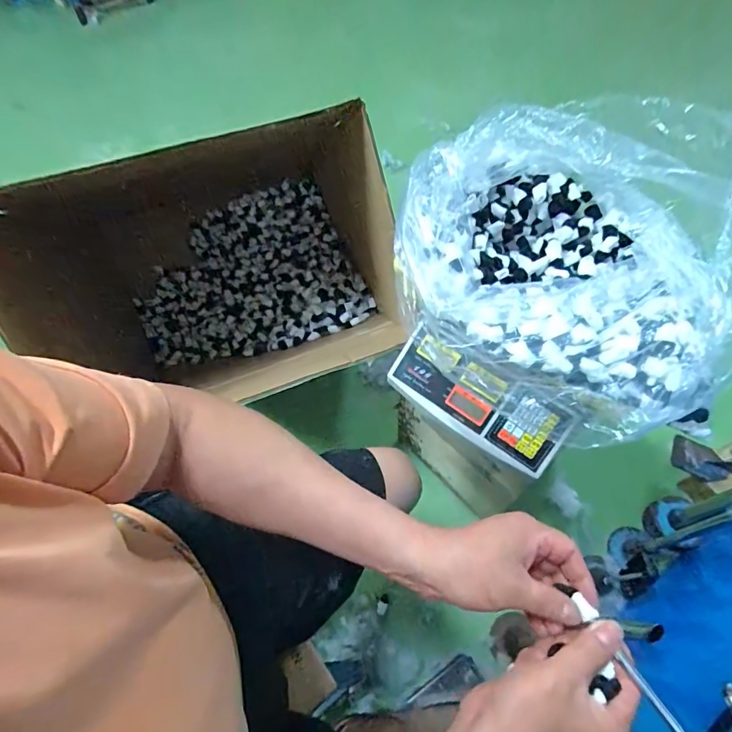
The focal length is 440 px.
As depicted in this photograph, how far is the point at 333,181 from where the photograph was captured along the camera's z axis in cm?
109.9

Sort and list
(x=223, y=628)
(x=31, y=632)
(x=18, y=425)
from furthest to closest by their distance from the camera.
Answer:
(x=223, y=628)
(x=18, y=425)
(x=31, y=632)

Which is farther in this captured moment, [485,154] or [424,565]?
[485,154]

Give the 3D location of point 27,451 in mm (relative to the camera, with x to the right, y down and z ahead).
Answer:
(-180, 47, 250)

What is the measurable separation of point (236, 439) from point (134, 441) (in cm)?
7.5

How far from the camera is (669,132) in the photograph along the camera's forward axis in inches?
17.43

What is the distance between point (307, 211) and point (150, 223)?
37.2 centimetres

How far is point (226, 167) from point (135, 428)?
901 millimetres

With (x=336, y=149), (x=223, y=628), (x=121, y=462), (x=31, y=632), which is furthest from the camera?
(x=336, y=149)

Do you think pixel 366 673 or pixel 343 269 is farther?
pixel 343 269

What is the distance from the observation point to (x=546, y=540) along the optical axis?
0.321 meters

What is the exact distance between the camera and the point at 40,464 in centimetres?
25.1

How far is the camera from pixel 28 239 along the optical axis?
3.608ft

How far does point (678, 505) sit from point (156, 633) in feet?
3.284

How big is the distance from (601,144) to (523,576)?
0.419 m

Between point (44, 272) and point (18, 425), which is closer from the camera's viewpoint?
point (18, 425)

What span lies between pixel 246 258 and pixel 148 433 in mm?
868

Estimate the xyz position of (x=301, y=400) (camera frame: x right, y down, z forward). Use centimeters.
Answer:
(-16.3, 9.2, 115.8)

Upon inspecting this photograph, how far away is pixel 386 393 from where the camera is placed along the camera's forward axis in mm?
1140

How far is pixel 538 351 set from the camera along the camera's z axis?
0.452 m

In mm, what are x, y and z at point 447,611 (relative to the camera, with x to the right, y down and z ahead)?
(165, 496, 853)

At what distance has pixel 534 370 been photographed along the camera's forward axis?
56.2cm

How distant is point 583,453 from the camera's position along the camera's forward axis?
3.162 feet
